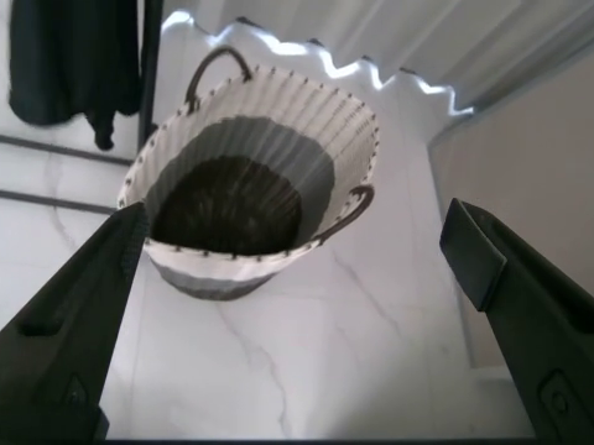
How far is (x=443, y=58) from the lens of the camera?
57.62 inches

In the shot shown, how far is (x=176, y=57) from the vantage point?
120.8 cm

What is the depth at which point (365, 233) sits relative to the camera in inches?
49.51

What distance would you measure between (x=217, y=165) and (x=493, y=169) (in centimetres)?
85.5

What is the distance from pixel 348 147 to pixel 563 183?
2.042 ft

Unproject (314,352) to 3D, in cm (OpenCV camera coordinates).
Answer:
(4.4, 34.2, 105.9)

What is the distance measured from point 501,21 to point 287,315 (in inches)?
44.55

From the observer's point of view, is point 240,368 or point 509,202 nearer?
point 240,368

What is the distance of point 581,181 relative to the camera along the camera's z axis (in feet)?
3.48

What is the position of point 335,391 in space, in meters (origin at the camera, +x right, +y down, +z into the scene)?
(0.098, 0.438, 1.048)

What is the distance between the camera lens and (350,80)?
146.9cm

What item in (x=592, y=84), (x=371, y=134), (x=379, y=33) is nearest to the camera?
(x=371, y=134)

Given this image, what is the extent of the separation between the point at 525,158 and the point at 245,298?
0.89 metres

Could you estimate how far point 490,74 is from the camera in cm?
152.7

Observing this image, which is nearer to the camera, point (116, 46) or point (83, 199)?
point (116, 46)

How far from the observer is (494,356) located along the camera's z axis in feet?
3.88

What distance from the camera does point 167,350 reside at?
92.0cm

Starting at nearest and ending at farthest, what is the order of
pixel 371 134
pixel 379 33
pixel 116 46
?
pixel 116 46, pixel 371 134, pixel 379 33

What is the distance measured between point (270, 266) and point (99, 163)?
25.29 inches

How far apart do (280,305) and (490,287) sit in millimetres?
932

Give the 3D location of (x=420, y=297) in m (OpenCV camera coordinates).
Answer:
(0.370, 0.227, 1.251)

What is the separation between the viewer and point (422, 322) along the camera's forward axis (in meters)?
1.22
